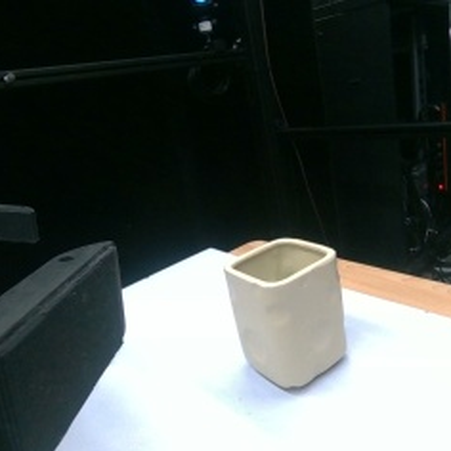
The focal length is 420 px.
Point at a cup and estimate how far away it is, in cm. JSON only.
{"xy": [287, 310], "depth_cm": 33.1}
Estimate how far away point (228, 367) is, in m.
0.41
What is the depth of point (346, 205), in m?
1.67
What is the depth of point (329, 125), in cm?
152.4
